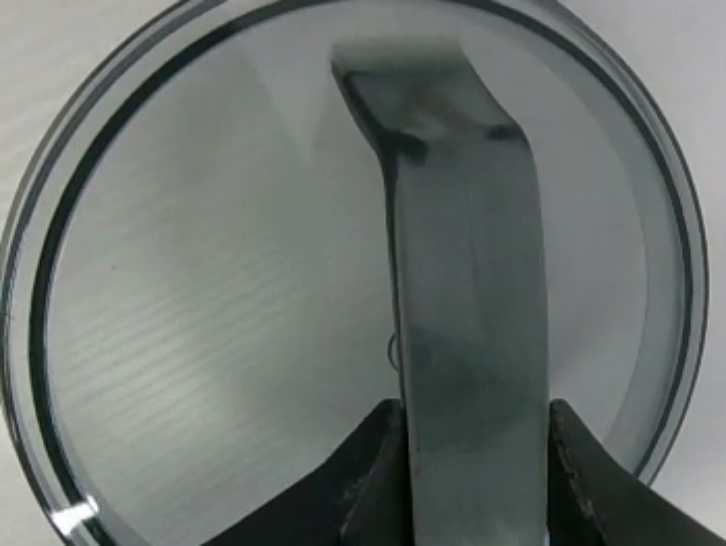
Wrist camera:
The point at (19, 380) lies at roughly 153 millimetres from the camera.
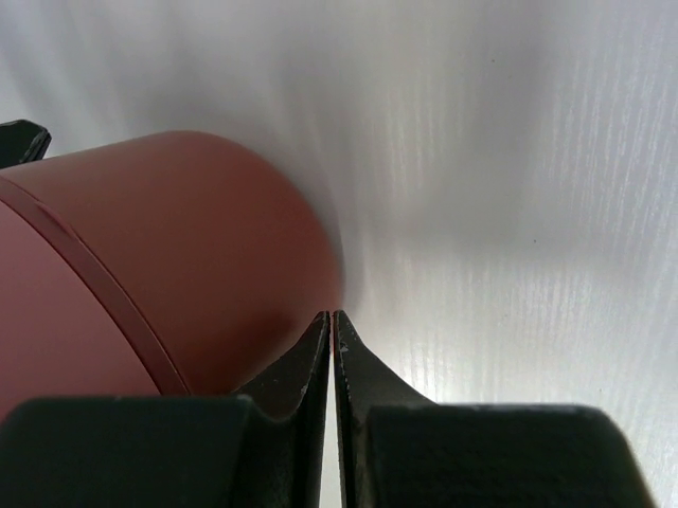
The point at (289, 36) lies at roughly 154 millimetres from the camera.
